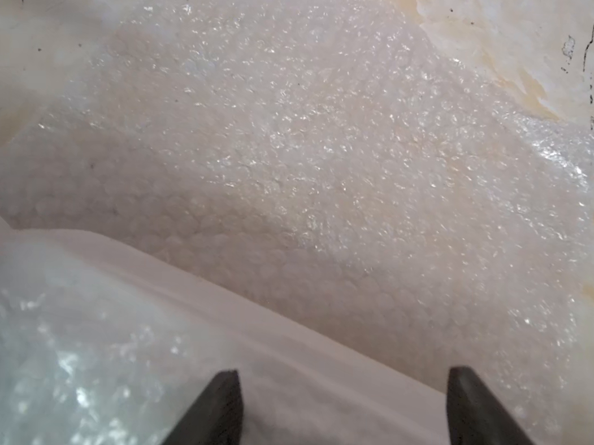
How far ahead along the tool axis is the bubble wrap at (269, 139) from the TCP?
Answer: 14.7 cm forward.
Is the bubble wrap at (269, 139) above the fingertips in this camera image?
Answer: Yes.
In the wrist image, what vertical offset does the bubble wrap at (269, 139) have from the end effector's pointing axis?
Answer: A correction of 1.2 cm up.
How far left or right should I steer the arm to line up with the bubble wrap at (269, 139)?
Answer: Maybe 4.2 cm to the left.
